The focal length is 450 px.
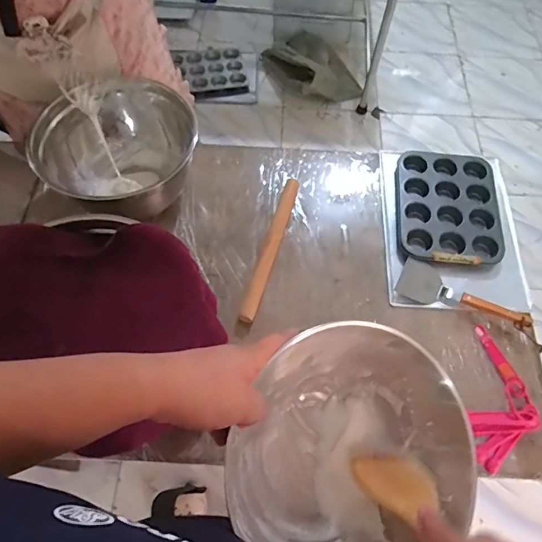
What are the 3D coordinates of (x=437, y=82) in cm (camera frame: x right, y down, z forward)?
(70.9, -80.6, 190.3)

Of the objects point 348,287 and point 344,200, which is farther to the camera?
point 344,200

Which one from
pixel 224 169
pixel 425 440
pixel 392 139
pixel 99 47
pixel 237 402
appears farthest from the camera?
pixel 392 139

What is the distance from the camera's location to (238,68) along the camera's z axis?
186.9 centimetres

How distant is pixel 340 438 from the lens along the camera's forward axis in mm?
465

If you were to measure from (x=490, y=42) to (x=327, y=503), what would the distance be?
2.195m

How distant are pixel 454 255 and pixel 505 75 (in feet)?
4.800

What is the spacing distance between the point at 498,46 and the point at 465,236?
163.8 centimetres

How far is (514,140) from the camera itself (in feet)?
5.699

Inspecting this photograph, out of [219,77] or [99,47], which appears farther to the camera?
[219,77]

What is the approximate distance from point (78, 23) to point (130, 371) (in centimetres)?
69.1

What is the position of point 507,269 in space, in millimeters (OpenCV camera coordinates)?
(425, -2, 791)

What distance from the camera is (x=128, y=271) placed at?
0.652m

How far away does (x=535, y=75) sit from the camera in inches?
73.85

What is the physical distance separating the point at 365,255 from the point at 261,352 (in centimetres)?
50.9

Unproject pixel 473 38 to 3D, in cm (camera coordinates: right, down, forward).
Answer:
(91.6, -104.8, 201.4)

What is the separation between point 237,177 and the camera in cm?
89.4

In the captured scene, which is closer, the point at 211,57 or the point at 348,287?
the point at 348,287

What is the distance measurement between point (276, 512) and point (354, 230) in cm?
54.7

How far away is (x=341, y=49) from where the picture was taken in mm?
1922

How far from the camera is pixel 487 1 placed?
2.085 m

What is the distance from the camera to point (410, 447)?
46.1 centimetres

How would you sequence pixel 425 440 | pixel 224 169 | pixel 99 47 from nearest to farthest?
pixel 425 440
pixel 99 47
pixel 224 169
